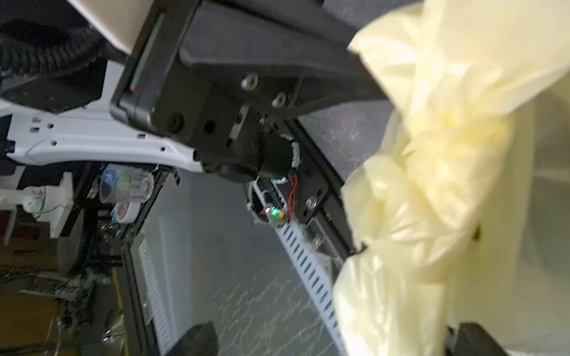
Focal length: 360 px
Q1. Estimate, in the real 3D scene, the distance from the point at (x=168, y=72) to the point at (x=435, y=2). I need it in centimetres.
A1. About 9.1 centimetres apart.

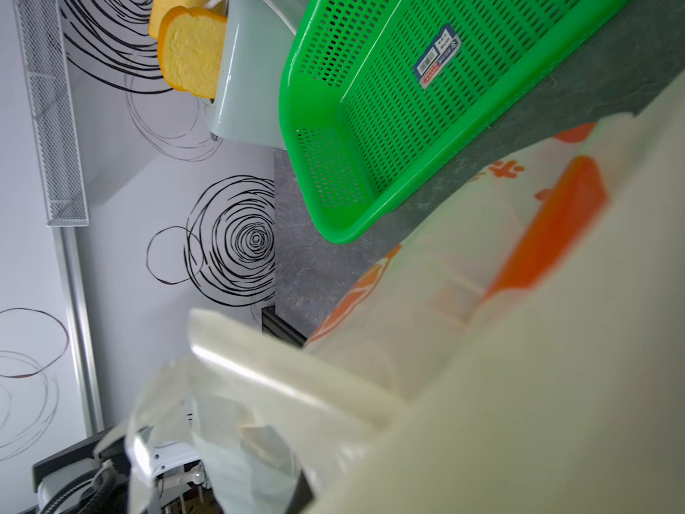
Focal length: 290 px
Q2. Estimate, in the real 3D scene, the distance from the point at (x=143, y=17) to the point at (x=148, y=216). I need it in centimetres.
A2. About 34.8 centimetres apart.

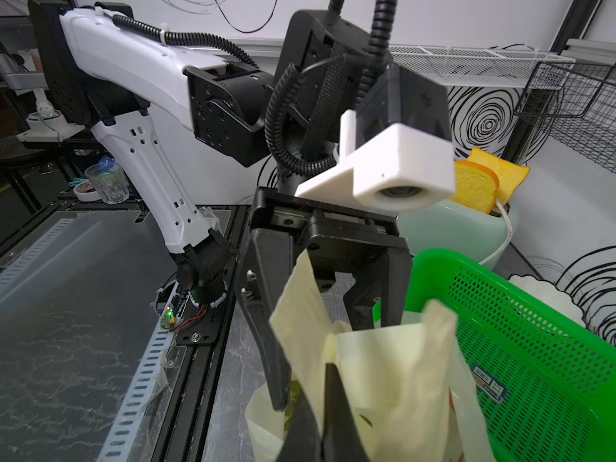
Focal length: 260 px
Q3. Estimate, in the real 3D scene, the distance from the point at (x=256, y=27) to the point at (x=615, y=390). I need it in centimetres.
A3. About 83.9 centimetres apart.

